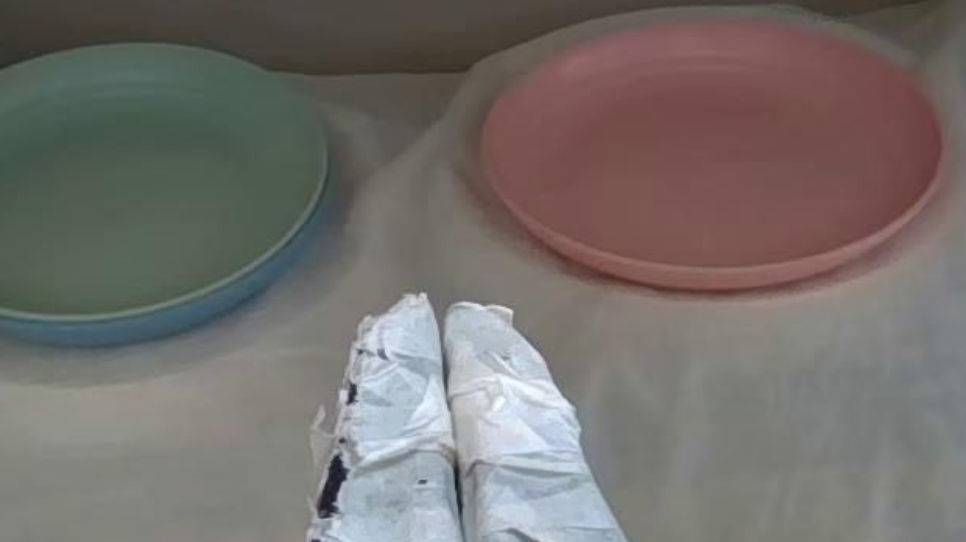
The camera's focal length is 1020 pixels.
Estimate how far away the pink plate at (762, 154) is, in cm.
44.2
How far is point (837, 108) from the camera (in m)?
0.479
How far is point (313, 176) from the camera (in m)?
0.465
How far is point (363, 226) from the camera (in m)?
0.467
